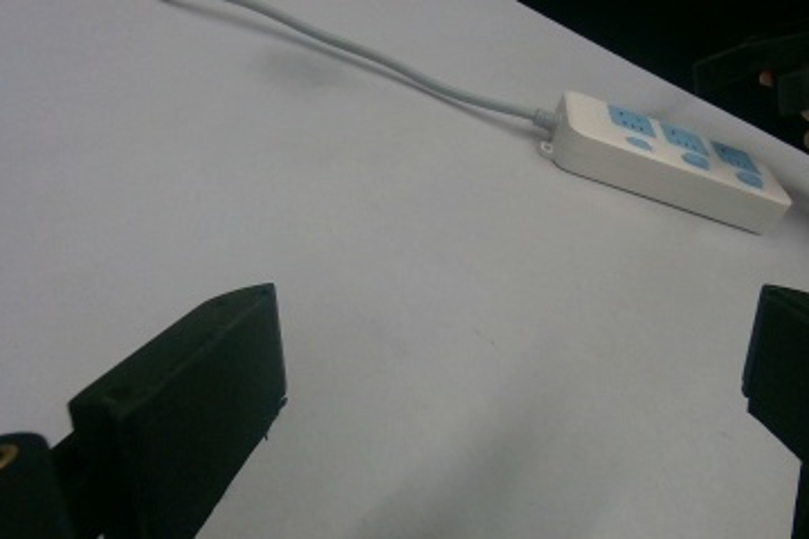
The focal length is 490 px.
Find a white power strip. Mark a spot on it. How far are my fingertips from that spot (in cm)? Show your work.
Where the fingertips would meet: at (509, 302), depth ≈ 11.4 cm
White power strip: at (621, 149), depth ≈ 30.9 cm
Ahead = object depth - fingertip depth = 30.9 - 11.4 = 19.5 cm
Right of the fingertips ≈ 8.8 cm
Down from the fingertips ≈ -8.4 cm
Distance = √(ahead² + right² + down²) = √(19.5² + 8.8² + (-8.4)²) = 23.0 cm
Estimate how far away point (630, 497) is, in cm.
16.9
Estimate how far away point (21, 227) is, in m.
0.172
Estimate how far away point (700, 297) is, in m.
0.268
